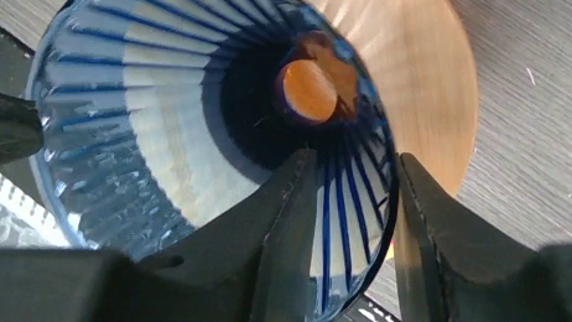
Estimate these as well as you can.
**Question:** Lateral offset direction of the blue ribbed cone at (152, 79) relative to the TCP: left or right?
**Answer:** left

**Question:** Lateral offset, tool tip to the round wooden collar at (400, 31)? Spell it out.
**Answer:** right: fourteen millimetres

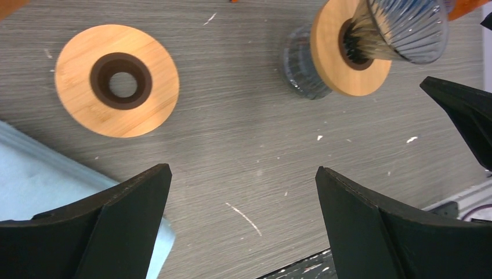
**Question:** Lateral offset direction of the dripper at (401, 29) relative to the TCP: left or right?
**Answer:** right

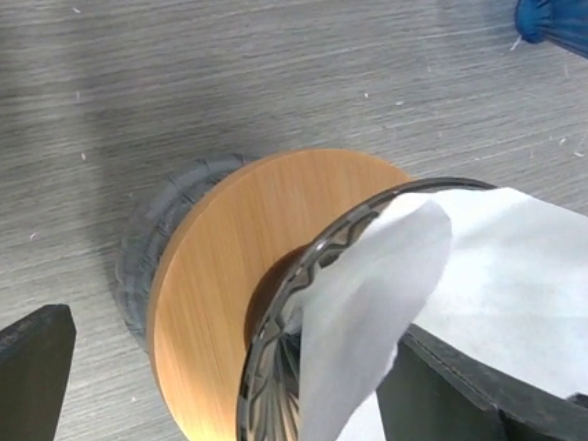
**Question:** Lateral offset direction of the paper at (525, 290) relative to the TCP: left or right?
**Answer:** right

